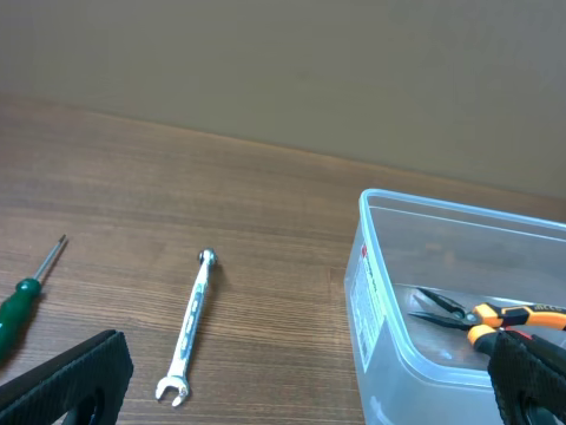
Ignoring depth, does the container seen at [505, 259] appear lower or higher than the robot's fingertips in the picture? Higher.
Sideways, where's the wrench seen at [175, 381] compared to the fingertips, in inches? left: 3.5
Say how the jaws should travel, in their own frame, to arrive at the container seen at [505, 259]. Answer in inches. right: 7.4, then down: 5.3, then forward: 9.8
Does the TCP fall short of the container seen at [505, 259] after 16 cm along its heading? Yes.
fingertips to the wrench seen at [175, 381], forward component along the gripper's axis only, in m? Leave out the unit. 0.103
